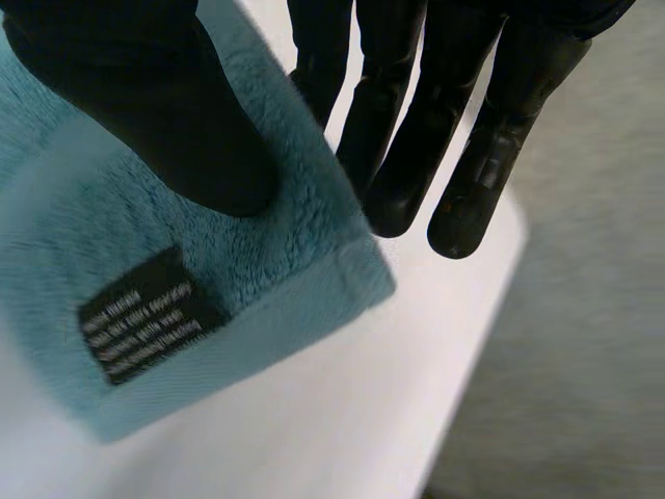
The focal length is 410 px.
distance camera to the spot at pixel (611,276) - 61.3 centimeters
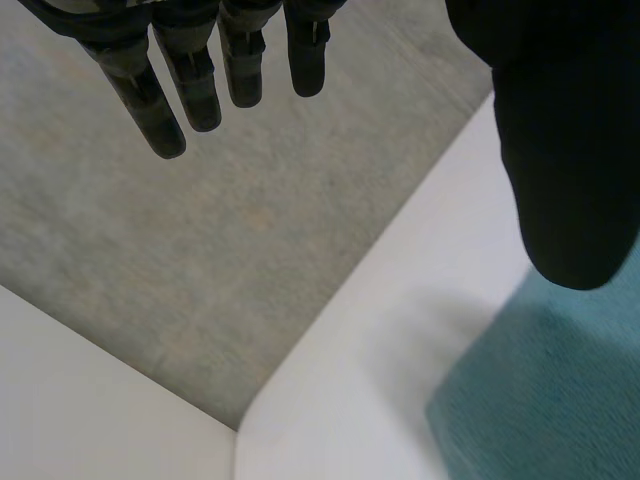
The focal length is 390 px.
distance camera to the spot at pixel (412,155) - 55.1 centimeters
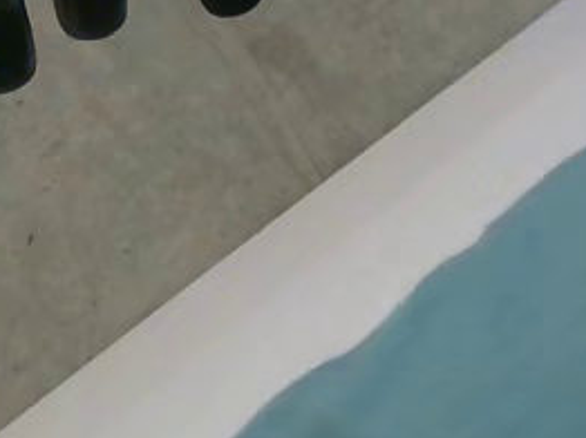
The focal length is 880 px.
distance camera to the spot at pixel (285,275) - 56.1 centimeters
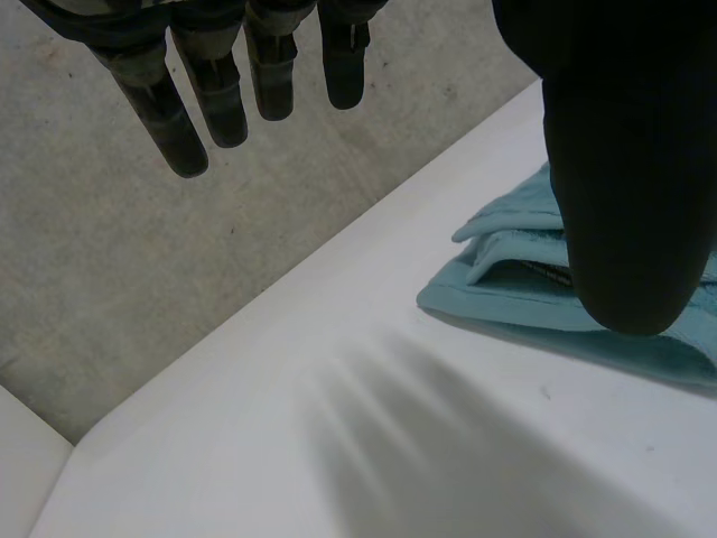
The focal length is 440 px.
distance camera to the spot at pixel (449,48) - 71.3 centimeters
